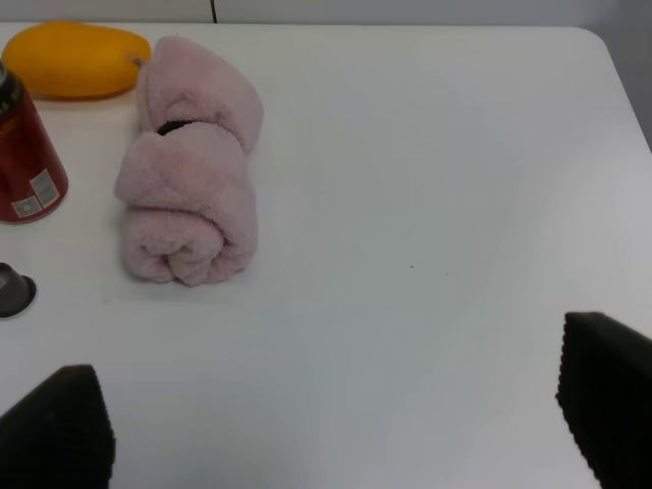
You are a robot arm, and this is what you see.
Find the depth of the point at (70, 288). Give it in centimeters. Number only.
42.7

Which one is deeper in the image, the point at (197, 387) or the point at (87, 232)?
point at (87, 232)

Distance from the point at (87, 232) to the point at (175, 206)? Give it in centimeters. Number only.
10.4

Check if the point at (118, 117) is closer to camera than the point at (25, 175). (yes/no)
No

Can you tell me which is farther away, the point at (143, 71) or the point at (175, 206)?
point at (143, 71)

